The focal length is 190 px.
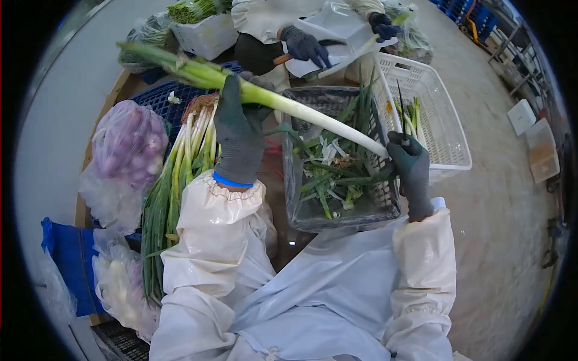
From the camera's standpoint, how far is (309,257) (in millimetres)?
498

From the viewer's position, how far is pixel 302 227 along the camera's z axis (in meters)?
0.50

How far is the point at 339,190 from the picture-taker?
764 millimetres

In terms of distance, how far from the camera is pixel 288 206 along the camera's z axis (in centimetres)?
51.9

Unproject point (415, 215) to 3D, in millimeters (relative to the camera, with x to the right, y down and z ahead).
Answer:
(221, 61, 283)

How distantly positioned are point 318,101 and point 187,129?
55.3 centimetres

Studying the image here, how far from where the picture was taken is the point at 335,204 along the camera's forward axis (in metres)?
0.71

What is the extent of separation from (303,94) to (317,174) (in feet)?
1.05

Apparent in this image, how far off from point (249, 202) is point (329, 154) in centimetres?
56.2

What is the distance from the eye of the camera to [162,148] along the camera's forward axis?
0.66 meters

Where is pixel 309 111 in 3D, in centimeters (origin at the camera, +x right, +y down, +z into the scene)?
(2.3, -11.0, 27.0)

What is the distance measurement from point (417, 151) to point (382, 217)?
10.42 inches

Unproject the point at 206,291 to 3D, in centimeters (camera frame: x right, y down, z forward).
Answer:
(-14.4, 17.8, 23.9)

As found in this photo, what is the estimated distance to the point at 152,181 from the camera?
0.68m

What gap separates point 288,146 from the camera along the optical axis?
0.58m

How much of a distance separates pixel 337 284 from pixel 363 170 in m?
0.48

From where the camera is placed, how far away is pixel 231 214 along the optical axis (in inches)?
9.00
